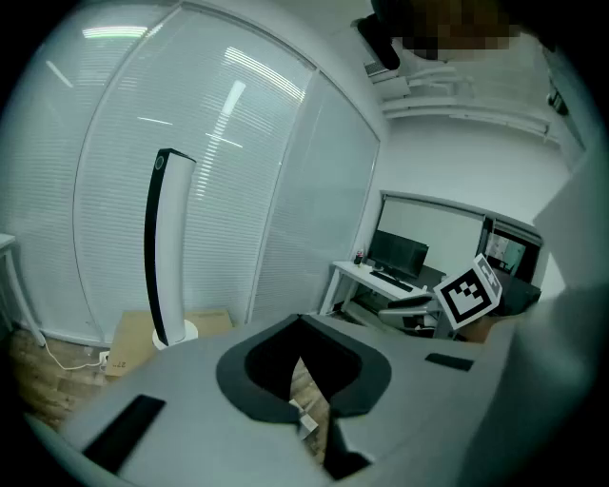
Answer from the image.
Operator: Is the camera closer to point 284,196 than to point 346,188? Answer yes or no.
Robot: yes
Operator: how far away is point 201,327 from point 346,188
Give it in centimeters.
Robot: about 162 cm
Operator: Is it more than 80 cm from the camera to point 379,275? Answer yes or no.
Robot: yes
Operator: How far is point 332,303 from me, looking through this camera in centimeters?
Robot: about 185 cm
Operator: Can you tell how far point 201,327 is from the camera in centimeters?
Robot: about 66 cm
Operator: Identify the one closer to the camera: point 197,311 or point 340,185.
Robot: point 197,311
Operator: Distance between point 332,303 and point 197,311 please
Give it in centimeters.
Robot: about 158 cm
